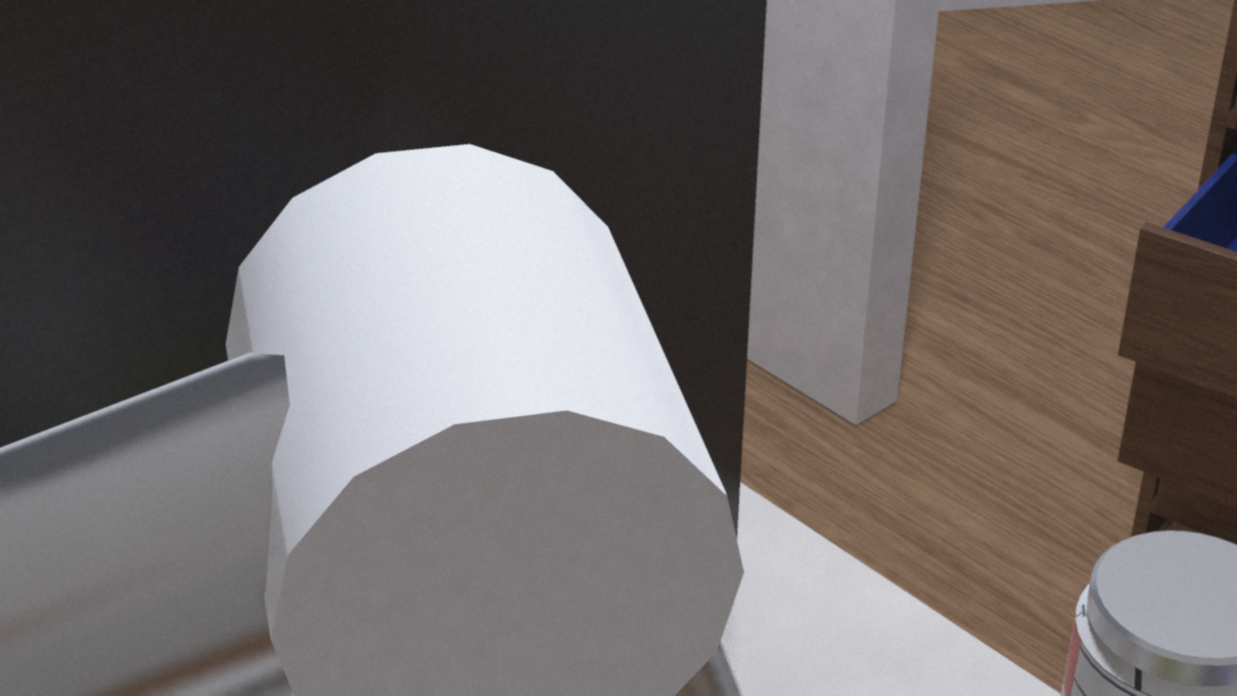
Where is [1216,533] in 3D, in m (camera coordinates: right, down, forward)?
(0.648, 0.202, 2.303)

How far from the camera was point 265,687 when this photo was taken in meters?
0.478

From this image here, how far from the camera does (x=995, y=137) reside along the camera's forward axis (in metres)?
3.358

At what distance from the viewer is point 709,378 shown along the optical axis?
98.9 centimetres

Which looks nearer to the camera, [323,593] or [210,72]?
[323,593]

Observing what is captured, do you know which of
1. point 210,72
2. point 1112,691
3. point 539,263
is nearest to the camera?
point 539,263

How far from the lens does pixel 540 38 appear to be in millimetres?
792

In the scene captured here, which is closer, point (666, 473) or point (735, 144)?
point (666, 473)

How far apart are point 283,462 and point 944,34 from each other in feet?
10.828

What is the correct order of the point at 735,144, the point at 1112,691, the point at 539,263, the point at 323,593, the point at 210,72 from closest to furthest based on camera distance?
the point at 323,593, the point at 539,263, the point at 210,72, the point at 1112,691, the point at 735,144

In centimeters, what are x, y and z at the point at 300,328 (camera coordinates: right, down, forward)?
(-7.3, -0.5, 48.6)

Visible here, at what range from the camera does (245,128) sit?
27.18 inches

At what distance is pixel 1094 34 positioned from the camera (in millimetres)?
3658

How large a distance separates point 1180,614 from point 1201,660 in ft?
0.083

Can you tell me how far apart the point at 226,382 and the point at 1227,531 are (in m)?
1.951

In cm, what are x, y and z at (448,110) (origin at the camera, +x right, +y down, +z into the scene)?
(-6.1, -8.5, 76.6)

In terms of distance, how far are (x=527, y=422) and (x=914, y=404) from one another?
2.372 meters

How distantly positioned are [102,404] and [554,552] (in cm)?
28.9

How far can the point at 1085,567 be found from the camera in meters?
2.509

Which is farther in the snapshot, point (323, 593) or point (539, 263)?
point (539, 263)

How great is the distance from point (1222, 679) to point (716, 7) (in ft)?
1.098

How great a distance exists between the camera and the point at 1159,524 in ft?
7.871

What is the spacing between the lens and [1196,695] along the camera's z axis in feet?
2.690
